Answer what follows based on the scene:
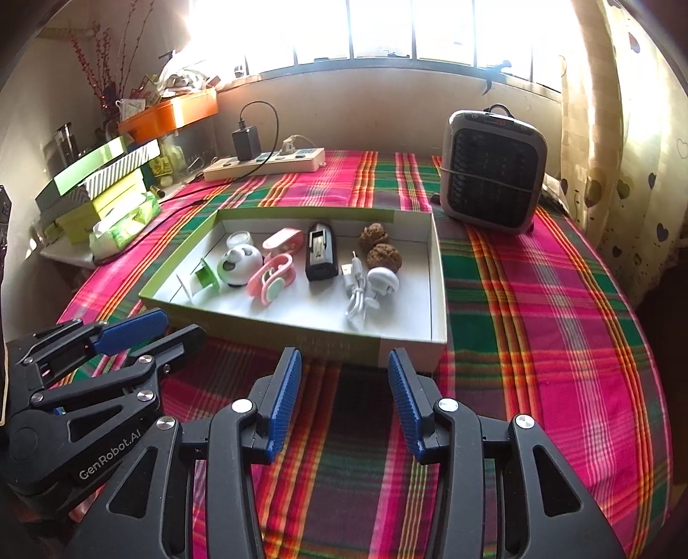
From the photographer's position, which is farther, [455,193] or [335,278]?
[455,193]

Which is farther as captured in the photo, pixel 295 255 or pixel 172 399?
pixel 295 255

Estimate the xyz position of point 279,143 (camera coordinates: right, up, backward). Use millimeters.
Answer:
(-160, 371, -593)

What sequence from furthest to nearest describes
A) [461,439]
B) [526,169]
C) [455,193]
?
[455,193], [526,169], [461,439]

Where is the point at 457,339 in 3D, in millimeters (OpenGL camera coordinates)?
(83, -37, -176)

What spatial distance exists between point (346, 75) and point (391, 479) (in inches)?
26.49

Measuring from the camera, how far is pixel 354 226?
10.24 inches

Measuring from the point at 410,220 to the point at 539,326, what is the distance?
0.504ft

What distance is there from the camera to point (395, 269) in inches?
8.32

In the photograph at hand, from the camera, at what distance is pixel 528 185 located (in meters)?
0.207

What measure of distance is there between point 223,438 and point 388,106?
63.2cm

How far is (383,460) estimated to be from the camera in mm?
124

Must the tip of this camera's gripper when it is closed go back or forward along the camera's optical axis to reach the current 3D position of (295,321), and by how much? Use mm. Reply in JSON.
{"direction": "forward", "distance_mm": 69}

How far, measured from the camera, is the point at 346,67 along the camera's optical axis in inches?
17.39

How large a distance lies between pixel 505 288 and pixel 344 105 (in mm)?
535

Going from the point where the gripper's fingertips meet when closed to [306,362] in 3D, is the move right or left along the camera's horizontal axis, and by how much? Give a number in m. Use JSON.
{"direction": "left", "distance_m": 0.025}

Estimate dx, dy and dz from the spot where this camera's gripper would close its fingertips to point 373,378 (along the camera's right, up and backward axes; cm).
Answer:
(1.9, -2.1, -3.3)

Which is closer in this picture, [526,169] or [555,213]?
[526,169]

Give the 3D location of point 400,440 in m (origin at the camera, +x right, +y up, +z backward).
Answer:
(0.034, -0.087, -0.132)

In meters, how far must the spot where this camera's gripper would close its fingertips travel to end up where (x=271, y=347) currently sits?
0.067

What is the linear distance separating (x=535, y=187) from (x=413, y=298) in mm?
182

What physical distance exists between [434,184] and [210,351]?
1.238 feet

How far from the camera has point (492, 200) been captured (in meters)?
0.239

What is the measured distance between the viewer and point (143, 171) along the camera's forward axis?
49.8 centimetres

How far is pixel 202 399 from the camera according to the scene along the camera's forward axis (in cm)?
15.4

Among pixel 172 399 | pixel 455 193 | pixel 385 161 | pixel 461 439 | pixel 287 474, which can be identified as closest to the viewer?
pixel 461 439

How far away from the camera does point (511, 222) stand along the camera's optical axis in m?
0.241
